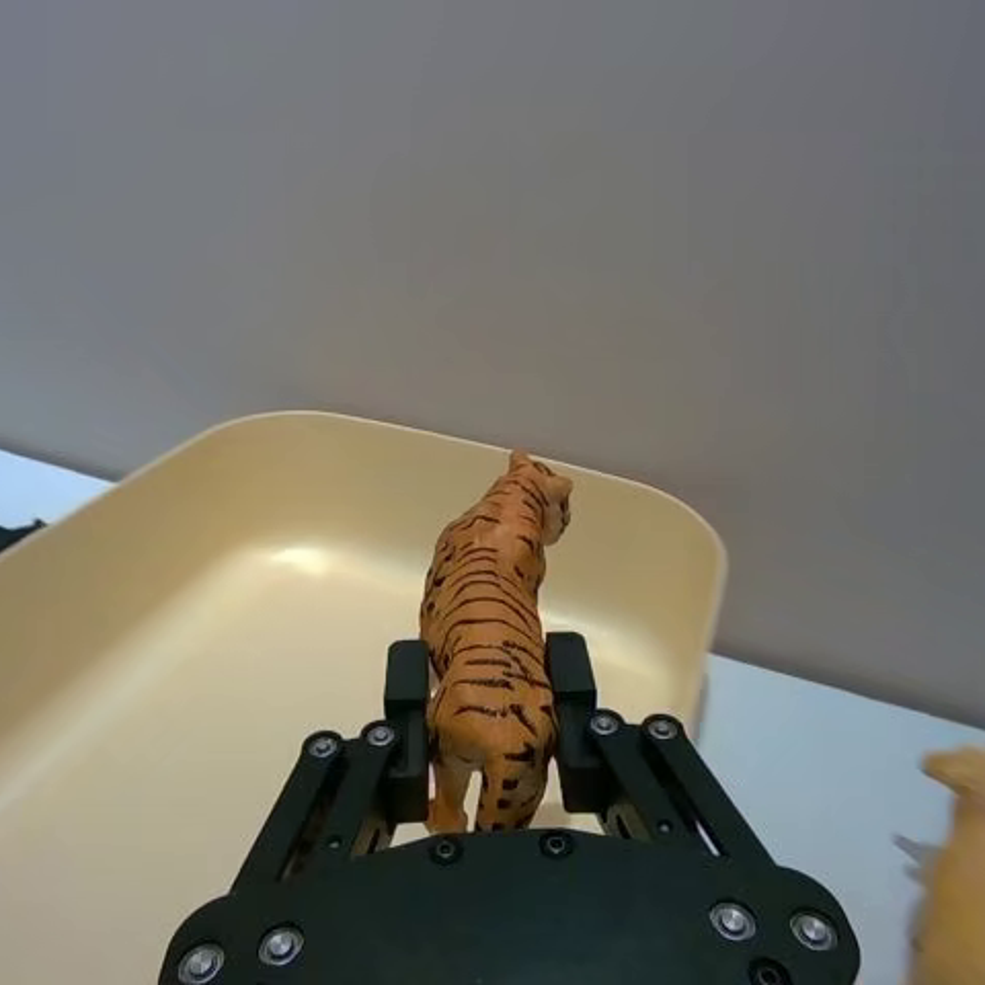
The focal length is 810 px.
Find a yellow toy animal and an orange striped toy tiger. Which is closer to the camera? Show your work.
Yellow toy animal: at (979, 873), depth ≈ 23.2 cm
Orange striped toy tiger: at (495, 626), depth ≈ 17.0 cm
Depths: 17.0 < 23.2
Closer: orange striped toy tiger
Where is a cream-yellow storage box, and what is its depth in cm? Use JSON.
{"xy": [60, 680], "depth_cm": 32.7}
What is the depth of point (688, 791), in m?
0.139
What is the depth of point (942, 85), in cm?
24.2
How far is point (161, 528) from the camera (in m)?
0.363
